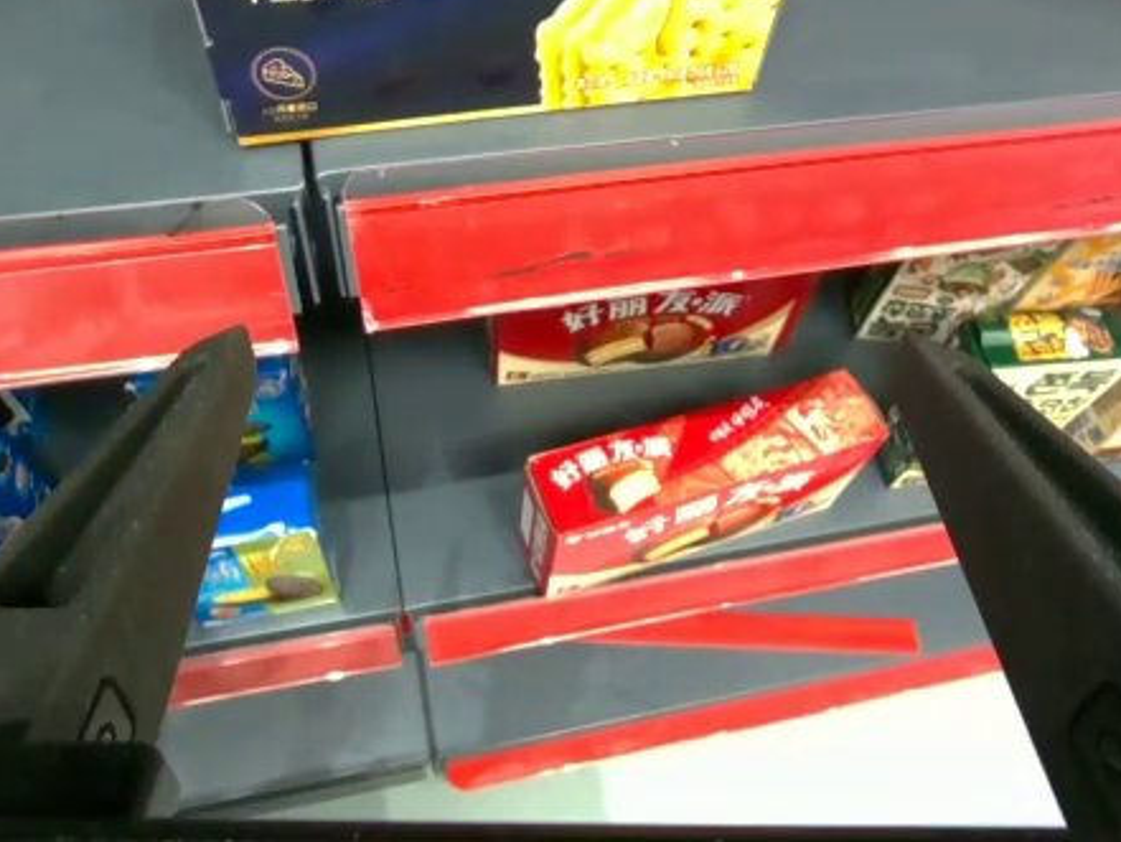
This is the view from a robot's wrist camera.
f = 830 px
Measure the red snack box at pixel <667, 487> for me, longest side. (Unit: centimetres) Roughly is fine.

25 cm

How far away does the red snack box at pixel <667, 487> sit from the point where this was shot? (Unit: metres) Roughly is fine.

0.51 m

